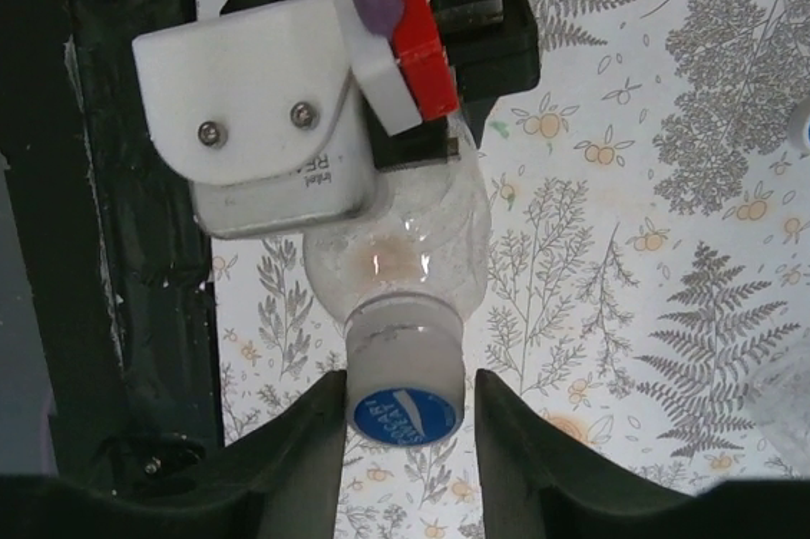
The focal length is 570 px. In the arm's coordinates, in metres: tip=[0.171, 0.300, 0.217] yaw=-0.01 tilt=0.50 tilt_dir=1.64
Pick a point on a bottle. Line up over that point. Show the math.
Bottle: pixel (397, 275)
Where the gripper would land: (411, 382)
Offset right in the picture ~ -0.003 m
Offset up in the picture ~ 0.027 m
Picture right, in the arm's axes = (cos(yaw), sin(yaw)) = (cos(-0.01), sin(-0.01)) = (1.000, -0.010)
Picture up, in the arm's axes = (-sin(yaw), cos(yaw)) = (0.010, 1.000)
Move = offset right * picture right + offset up * picture up = -0.003 * (1.000, -0.010) + 0.027 * (0.010, 1.000) = (-0.003, 0.027) m
Target = tip + move = (0.171, 0.300) + (-0.003, 0.027) = (0.168, 0.327) m
Length of the move = sqrt((-0.003)**2 + 0.027**2) = 0.027 m
Already lined up (within 0.02 m)? 0.027 >= 0.02, so no
